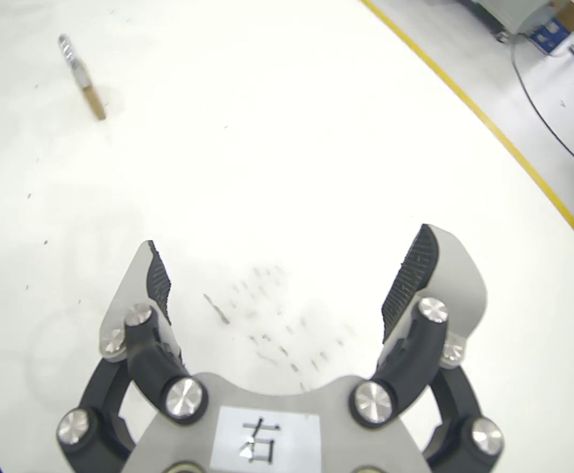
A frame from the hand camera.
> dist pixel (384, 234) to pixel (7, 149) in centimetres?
34.7 cm
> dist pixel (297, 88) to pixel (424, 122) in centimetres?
16.1 cm
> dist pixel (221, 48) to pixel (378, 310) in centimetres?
32.0 cm
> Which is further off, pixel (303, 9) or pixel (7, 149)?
Pixel (303, 9)
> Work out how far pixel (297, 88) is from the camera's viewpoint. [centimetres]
28.0 cm
